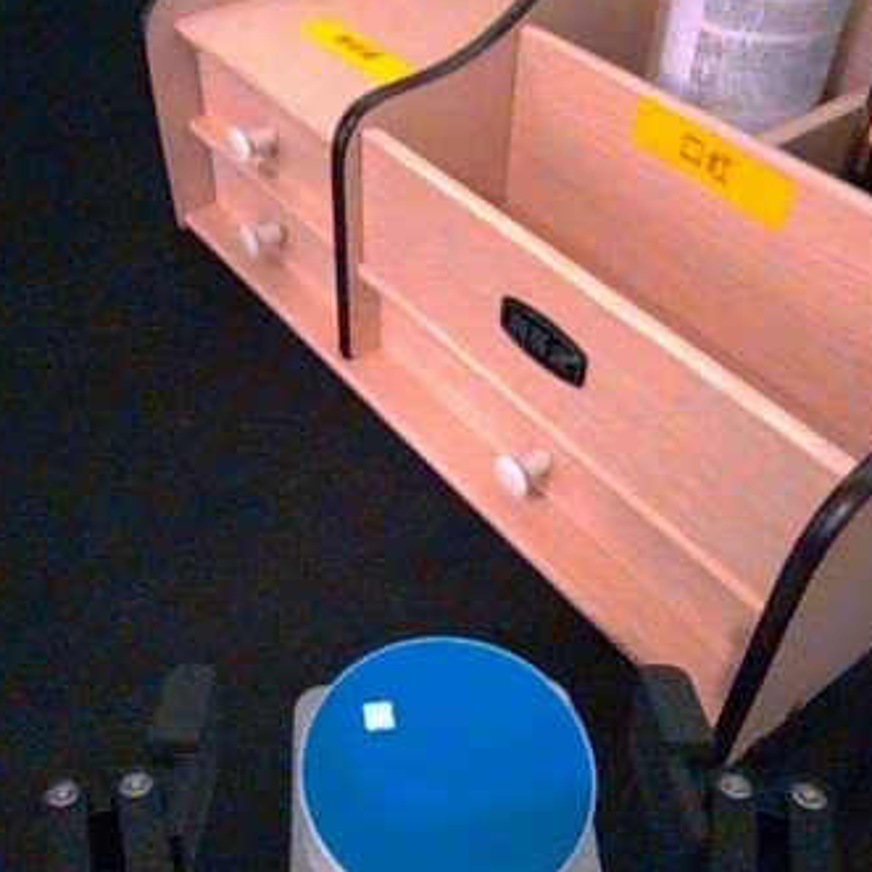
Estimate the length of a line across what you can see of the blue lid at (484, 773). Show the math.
True size ≈ 5.1 cm
Endpoints: (304, 773), (594, 773)
Apparent size = 594 − 304 = 290 px
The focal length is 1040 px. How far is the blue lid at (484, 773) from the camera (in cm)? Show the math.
Distance from the camera = focal length × true size / apparent size = 1040 × 5.1 / 290 = 18.3 cm
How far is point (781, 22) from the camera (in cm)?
25.3
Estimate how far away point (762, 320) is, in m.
0.27
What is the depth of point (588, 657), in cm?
26.7
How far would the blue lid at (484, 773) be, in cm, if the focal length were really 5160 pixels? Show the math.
Distance from the camera = focal length × true size / apparent size = 5160 × 5.1 / 290 = 90.7 cm
